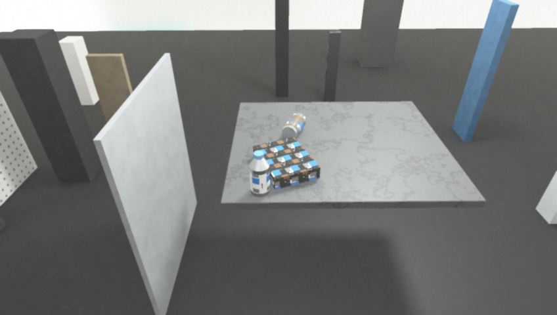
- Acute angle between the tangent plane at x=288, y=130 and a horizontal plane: 89°
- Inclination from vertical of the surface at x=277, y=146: 90°
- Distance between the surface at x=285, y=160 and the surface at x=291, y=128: 0.205 m
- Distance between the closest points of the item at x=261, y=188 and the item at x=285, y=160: 0.015 m
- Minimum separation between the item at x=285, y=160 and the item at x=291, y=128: 0.040 m
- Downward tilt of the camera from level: 34°
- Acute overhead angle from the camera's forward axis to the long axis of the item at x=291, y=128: 22°
